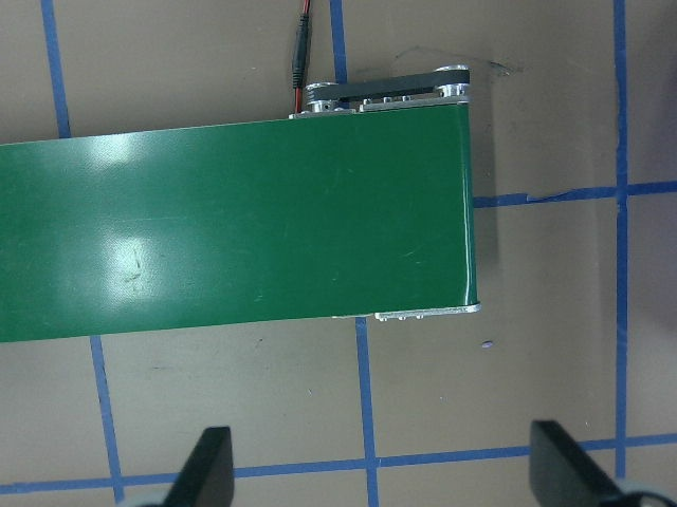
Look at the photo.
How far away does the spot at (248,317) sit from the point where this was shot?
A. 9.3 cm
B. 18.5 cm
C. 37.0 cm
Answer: C
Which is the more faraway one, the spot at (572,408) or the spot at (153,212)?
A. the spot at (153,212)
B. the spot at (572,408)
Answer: B
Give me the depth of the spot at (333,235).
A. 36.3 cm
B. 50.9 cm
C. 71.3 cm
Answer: A
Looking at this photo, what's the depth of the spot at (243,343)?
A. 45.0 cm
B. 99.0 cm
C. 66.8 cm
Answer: A
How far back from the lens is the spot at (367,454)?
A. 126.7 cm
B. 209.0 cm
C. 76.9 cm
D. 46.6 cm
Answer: D
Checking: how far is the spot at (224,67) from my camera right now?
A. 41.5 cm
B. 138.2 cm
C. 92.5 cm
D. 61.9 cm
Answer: A
